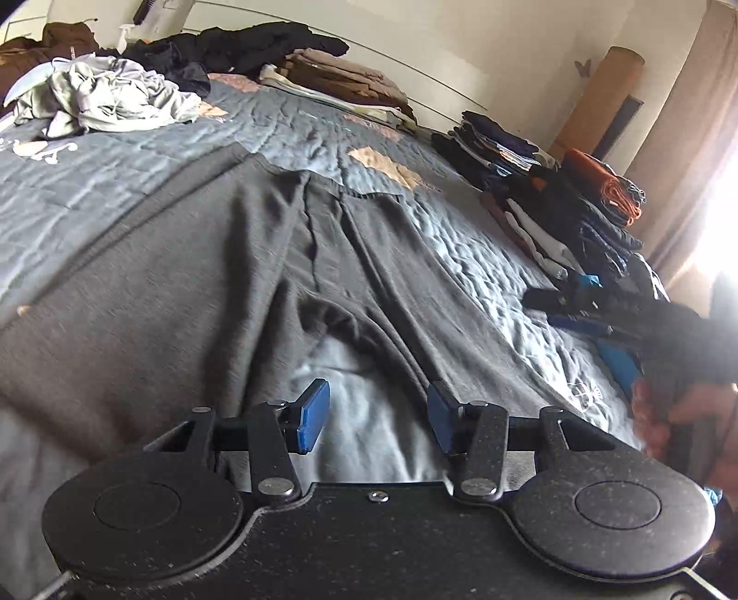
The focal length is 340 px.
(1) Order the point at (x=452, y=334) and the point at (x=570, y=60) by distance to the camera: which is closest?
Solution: the point at (x=452, y=334)
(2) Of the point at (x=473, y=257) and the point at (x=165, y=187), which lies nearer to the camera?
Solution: the point at (x=165, y=187)
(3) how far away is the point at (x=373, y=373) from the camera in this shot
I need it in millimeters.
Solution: 280 millimeters
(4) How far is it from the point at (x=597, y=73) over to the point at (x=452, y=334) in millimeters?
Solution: 2281 millimeters
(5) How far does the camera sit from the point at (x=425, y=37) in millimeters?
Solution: 1375 millimeters
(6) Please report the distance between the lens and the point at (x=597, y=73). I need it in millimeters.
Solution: 1479 millimeters
